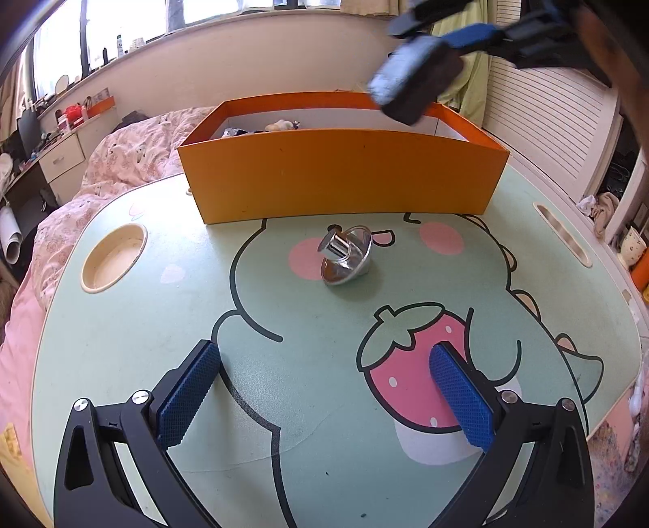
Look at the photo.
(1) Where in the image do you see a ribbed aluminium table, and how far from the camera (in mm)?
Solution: No ribbed aluminium table in this image
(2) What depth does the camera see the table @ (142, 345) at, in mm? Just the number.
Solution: 114
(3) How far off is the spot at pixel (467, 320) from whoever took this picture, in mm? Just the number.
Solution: 128
